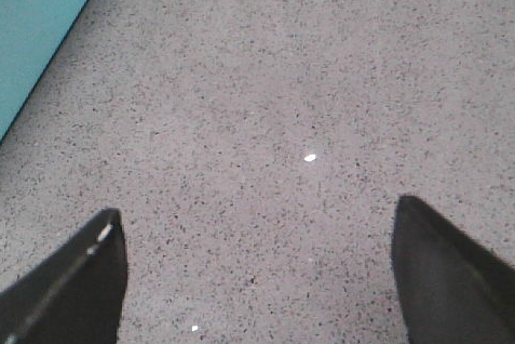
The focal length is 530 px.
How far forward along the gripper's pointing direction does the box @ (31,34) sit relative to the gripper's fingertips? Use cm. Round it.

Close to 35 cm.

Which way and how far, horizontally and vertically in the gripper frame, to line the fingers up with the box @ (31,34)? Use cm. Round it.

The gripper should go 20 cm left and 4 cm down.

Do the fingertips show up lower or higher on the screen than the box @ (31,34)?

In the image, the fingertips appear lower than the box @ (31,34).

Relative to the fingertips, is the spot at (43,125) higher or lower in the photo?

The spot at (43,125) is higher in the photo.

